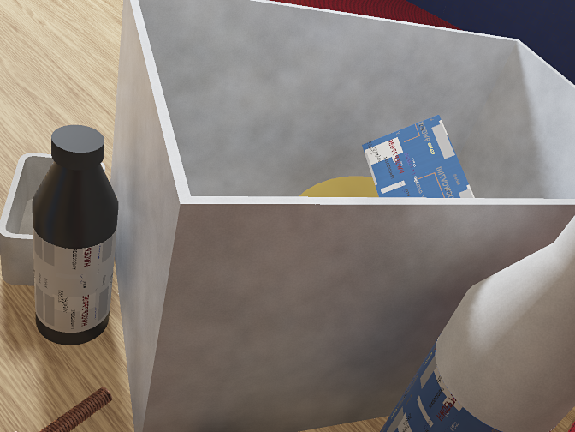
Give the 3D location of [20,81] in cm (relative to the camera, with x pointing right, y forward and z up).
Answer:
(-31.2, 70.2, 15.7)

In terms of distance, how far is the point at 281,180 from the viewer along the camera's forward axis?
1.996 ft

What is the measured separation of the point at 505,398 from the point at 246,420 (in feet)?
0.62

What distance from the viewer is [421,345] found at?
0.40 metres

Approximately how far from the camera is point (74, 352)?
0.44m

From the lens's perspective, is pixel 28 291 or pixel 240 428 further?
pixel 28 291

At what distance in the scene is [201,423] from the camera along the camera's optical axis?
38.5 centimetres

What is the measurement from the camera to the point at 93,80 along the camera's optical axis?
745 mm

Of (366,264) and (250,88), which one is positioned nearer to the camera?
(366,264)

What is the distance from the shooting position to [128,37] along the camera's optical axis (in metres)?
0.42

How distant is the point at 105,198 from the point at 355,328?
0.18m

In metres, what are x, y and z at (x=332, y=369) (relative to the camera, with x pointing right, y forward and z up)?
(0.030, 0.389, -0.102)

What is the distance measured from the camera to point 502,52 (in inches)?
22.79

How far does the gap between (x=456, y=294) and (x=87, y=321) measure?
26.4 cm

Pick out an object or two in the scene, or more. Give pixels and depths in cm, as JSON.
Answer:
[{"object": "bottle", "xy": [74, 239], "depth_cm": 38.1}]

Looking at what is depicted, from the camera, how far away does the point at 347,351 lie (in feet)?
1.25

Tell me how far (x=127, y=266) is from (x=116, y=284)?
0.08 metres
